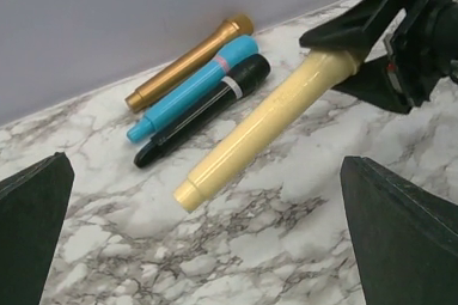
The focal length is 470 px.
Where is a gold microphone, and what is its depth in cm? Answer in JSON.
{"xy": [152, 90], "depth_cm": 68.0}
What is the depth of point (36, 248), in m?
0.12
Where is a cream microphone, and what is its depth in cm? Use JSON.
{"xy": [323, 69], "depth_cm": 42.9}
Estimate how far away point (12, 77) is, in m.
0.67
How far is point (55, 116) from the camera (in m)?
0.71
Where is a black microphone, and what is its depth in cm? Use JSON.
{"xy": [248, 74], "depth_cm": 66.0}
